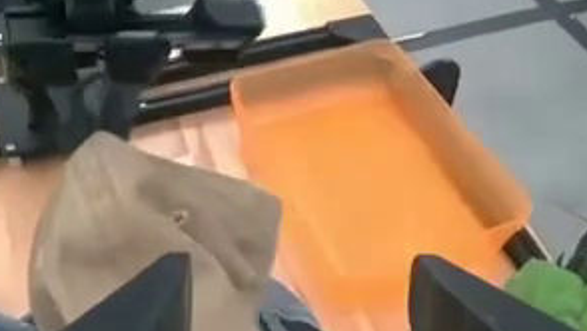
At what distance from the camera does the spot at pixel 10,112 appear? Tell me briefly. Close to 66.2 cm.
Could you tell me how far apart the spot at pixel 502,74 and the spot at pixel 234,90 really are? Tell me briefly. Close to 158.5 cm.
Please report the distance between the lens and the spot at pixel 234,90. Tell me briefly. About 68.8 cm from the camera.
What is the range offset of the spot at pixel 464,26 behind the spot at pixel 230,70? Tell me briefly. Depth difference is 149.8 cm.
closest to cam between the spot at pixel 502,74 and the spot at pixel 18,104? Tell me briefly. The spot at pixel 18,104.
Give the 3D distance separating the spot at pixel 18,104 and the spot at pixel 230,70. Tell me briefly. roughly 23.8 cm
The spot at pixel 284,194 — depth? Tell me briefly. The camera is 60.2 cm from the spot at pixel 284,194.
